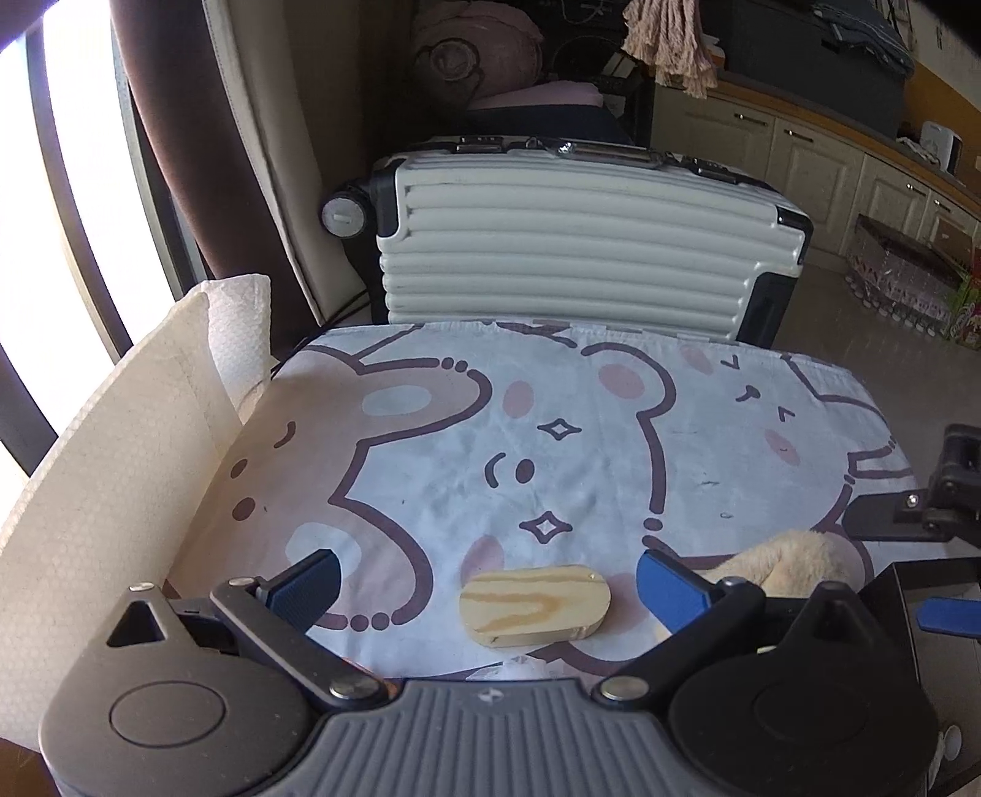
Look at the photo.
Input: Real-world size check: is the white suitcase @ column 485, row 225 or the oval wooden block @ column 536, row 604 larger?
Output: the white suitcase
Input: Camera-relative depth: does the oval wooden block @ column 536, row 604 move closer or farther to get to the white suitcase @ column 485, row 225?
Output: farther
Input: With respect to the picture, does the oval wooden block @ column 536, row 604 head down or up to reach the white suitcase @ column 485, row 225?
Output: up
